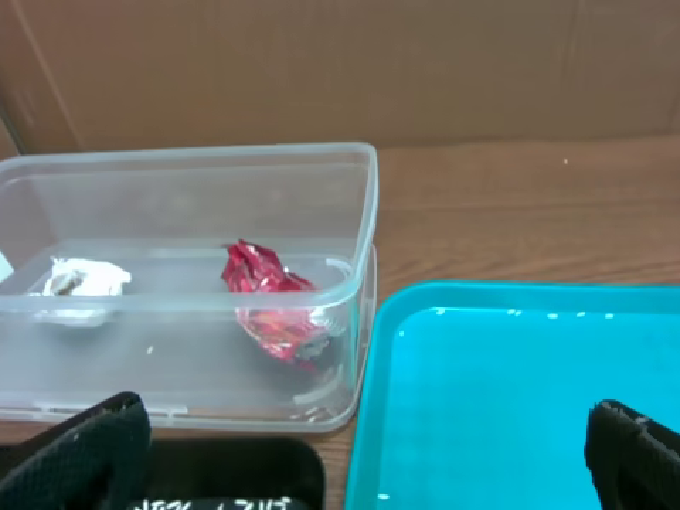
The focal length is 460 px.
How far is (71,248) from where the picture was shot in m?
0.440

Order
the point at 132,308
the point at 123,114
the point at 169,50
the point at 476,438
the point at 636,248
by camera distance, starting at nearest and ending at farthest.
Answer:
1. the point at 132,308
2. the point at 476,438
3. the point at 636,248
4. the point at 169,50
5. the point at 123,114

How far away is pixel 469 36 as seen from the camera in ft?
1.709

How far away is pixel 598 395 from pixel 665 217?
24.3 centimetres

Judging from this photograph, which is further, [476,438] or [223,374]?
[223,374]

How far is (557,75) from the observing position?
53.4 cm

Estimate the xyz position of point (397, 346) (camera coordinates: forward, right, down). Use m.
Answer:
(0.318, 0.040, 0.063)

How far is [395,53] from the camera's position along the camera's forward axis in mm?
541

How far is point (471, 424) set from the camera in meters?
0.262

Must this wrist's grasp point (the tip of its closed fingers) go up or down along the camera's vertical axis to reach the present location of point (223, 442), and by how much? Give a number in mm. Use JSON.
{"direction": "down", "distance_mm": 57}

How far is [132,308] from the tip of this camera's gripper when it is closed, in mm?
166

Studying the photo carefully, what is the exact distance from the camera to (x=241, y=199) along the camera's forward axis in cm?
39.2

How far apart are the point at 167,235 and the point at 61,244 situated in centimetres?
10.1

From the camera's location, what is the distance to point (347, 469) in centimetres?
25.1

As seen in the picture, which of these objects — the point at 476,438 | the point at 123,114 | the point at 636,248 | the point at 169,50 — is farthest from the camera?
the point at 123,114

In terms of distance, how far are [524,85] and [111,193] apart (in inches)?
18.43

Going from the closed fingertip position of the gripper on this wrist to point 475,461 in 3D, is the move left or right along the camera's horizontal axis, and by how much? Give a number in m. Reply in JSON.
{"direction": "right", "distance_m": 0.068}

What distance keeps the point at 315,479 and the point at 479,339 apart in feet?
0.496

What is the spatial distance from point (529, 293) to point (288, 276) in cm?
17.8

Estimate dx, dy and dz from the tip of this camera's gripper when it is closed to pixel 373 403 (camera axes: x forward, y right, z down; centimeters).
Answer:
(17.8, 1.5, 5.4)

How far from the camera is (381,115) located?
0.588 m

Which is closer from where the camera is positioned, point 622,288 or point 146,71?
point 622,288

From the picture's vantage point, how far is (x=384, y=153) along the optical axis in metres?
0.592

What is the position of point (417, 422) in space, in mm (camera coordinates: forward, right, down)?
(268, 46, 99)

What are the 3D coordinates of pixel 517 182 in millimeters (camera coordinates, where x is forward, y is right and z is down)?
(498, 197, -81)

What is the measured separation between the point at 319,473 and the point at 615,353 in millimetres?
209
